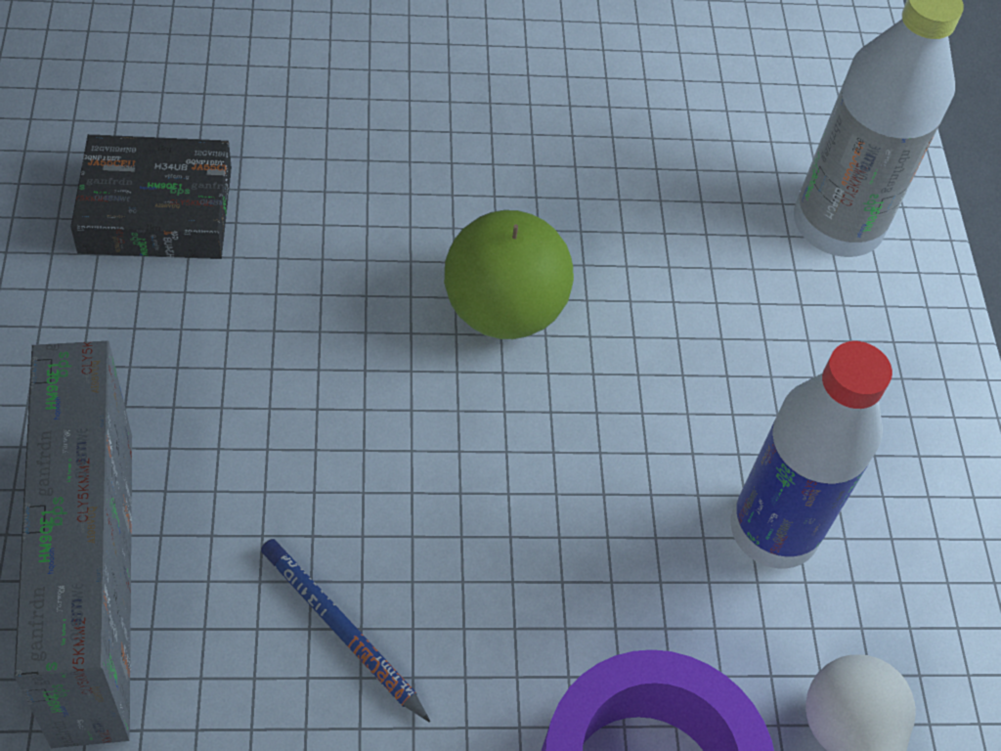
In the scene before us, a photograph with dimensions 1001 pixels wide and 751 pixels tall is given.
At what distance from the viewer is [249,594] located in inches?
30.27

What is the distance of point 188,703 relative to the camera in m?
0.734

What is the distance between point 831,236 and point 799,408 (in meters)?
0.241

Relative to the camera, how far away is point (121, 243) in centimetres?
87.1

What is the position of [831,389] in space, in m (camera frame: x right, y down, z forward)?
(0.156, 0.007, 0.684)

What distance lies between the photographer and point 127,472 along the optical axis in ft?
2.561

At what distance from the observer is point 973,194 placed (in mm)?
1790

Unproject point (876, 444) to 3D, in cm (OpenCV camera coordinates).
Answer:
(18.5, 3.4, 71.4)

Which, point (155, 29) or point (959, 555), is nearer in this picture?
point (959, 555)

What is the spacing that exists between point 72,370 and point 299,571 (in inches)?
6.18

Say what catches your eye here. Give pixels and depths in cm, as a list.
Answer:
- pen [343, 628]: 75.2 cm

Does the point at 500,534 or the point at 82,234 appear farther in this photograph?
the point at 82,234

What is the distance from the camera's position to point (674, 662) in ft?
2.352

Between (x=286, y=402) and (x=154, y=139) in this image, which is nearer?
(x=286, y=402)

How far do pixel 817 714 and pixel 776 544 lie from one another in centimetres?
9.8

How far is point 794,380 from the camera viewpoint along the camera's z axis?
34.43 inches

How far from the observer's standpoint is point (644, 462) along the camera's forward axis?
834mm

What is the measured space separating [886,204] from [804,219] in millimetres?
57
